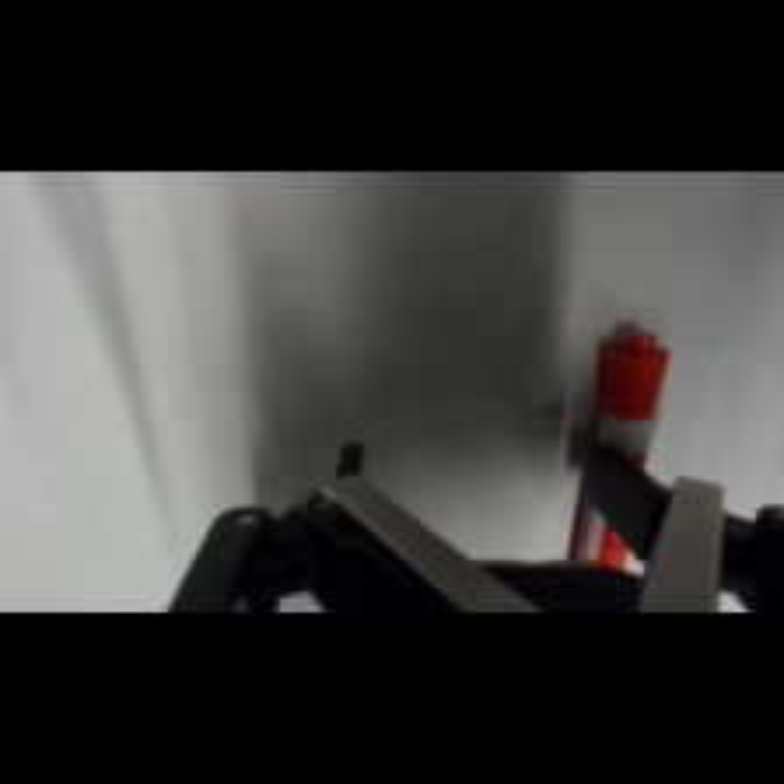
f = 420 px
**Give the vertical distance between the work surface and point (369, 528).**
68 mm.

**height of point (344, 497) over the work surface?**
56 mm.

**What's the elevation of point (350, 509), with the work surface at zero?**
61 mm.

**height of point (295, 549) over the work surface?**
63 mm.

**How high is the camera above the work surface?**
146 mm.

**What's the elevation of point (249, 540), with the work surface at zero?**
69 mm.

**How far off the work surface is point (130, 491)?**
0 mm.

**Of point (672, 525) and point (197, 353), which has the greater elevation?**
Point (672, 525).

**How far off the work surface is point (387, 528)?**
69 mm.

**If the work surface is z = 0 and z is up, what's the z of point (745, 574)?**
70 mm.

